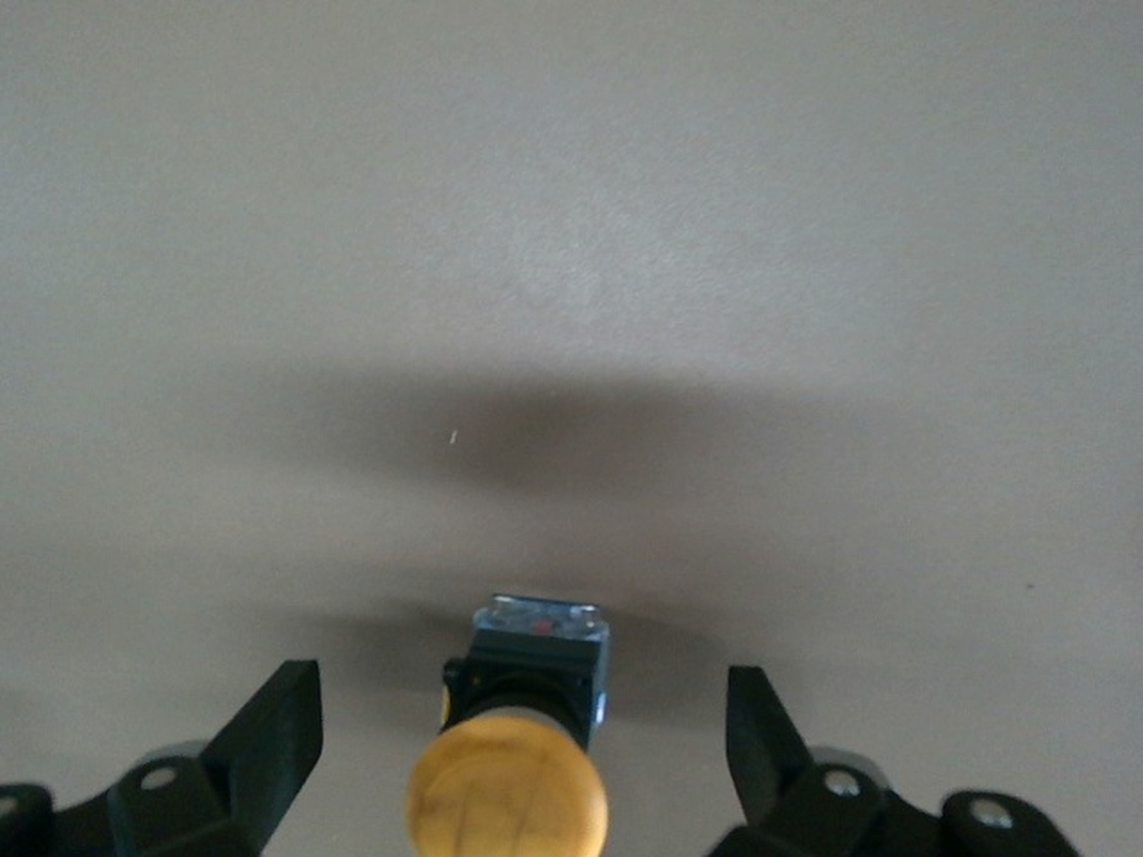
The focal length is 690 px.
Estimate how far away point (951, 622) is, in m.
0.20
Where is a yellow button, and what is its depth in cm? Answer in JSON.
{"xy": [513, 768], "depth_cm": 12.7}
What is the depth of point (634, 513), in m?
0.20
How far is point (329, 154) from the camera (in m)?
0.19
